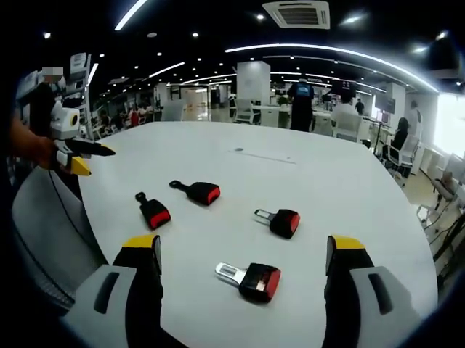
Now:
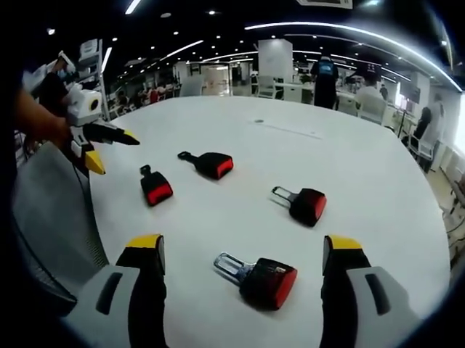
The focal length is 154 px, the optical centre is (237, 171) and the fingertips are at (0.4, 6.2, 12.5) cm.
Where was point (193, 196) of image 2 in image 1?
[189, 220]
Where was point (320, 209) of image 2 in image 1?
[295, 225]
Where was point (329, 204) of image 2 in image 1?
[302, 220]
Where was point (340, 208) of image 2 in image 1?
[314, 221]
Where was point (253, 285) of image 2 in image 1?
[247, 284]
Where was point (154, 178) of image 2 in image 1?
[152, 205]
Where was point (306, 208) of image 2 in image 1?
[283, 224]
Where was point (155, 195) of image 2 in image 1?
[156, 220]
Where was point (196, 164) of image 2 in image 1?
[187, 192]
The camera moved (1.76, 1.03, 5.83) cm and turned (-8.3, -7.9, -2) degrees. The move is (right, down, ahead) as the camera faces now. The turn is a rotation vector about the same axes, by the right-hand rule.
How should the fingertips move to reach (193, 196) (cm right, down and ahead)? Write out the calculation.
In image 1: (189, 220)
Lens distortion: too large to triangulate
Estimated depth: about 26.7 cm
Right of the camera: about -7.9 cm
Down from the camera: about 4.6 cm
Offset = (right, down, depth) - fingertips = (-7.9, 4.6, 26.7) - (0.4, 6.2, 12.5) = (-8.3, -1.6, 14.2) cm
Between the fingers? no
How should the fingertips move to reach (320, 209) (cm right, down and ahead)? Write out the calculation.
In image 1: (295, 225)
Lens distortion: too large to triangulate
Estimated depth: about 19.8 cm
Right of the camera: about 12.3 cm
Down from the camera: about 5.7 cm
Offset = (right, down, depth) - fingertips = (12.3, 5.7, 19.8) - (0.4, 6.2, 12.5) = (11.9, -0.5, 7.3) cm
Between the fingers? no
